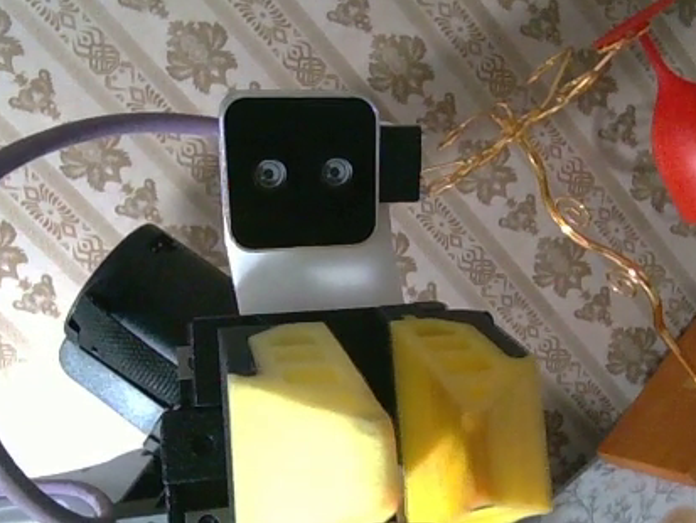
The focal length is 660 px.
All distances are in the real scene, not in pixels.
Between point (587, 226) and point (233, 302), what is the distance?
54.4 cm

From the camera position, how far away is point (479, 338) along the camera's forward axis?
0.509 feet

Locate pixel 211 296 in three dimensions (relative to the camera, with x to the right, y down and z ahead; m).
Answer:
(-0.052, 0.014, 0.258)

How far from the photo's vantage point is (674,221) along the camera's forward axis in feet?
2.333

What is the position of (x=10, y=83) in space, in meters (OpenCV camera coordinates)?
(-0.320, -0.168, 0.658)

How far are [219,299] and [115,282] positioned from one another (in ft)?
0.125

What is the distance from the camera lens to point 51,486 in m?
0.331

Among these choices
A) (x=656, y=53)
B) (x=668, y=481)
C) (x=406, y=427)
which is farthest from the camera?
(x=668, y=481)

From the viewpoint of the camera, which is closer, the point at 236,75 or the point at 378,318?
the point at 378,318

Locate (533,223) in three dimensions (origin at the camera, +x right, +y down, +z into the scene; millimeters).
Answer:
(200, -40, 702)

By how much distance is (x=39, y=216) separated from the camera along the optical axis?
67.4 centimetres

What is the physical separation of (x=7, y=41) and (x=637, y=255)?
676 mm

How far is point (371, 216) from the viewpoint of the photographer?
0.640ft

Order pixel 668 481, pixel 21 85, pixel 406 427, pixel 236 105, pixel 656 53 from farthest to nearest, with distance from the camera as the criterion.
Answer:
pixel 21 85, pixel 668 481, pixel 656 53, pixel 236 105, pixel 406 427

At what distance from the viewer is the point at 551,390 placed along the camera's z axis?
0.724 meters

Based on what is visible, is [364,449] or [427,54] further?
[427,54]

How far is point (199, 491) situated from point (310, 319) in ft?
0.188

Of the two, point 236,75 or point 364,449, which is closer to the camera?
point 364,449

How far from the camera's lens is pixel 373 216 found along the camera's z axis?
0.195 meters

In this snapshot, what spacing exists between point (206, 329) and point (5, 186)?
57.7cm

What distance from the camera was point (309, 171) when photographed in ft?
0.619

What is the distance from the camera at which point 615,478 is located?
0.606 meters

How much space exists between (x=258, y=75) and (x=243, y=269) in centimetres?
51.0
